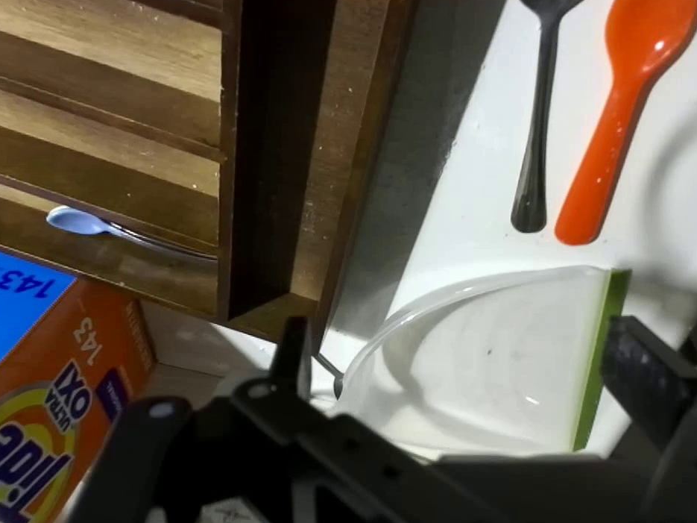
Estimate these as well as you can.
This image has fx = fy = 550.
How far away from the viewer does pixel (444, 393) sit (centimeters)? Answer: Close to 43.7 centimeters.
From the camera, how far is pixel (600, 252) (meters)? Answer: It's about 0.319 meters away.
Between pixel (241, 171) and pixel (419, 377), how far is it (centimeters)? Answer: Somewhere around 22.4 centimeters.
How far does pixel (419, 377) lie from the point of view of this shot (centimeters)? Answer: The depth is 43.3 centimeters.
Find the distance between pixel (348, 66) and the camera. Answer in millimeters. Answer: It's about 284 millimeters away.
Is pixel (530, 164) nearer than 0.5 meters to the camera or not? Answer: yes
